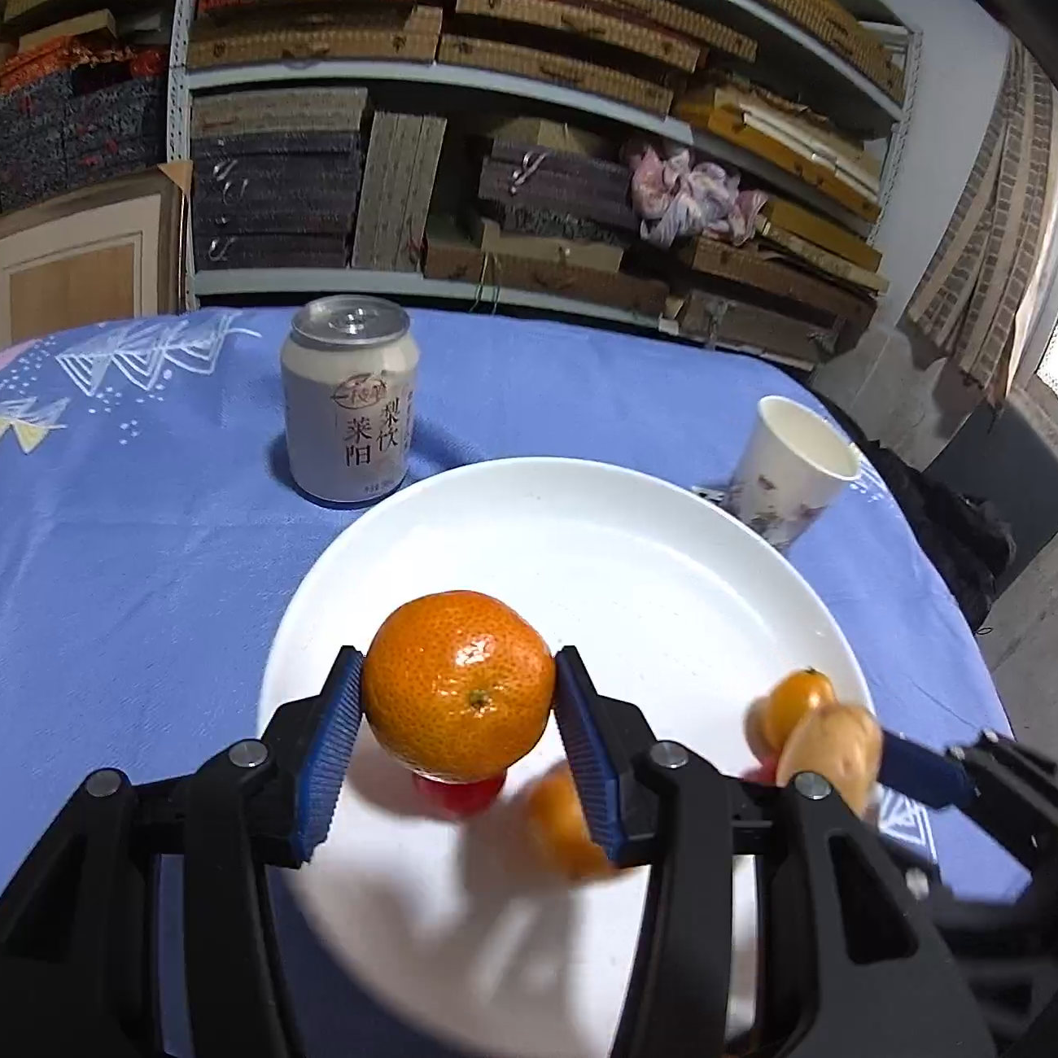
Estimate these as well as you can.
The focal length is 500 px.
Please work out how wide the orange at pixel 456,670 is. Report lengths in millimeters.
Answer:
42 millimeters
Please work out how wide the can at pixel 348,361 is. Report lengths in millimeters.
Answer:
58 millimeters
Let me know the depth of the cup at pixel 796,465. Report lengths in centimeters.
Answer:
I'd estimate 20.9 centimeters.
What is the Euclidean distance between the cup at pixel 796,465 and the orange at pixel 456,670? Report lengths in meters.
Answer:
It comes to 0.213 meters.
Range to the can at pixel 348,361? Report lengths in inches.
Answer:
Roughly 7.7 inches.
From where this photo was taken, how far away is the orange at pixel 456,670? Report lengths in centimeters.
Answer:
Maybe 10.0 centimeters.
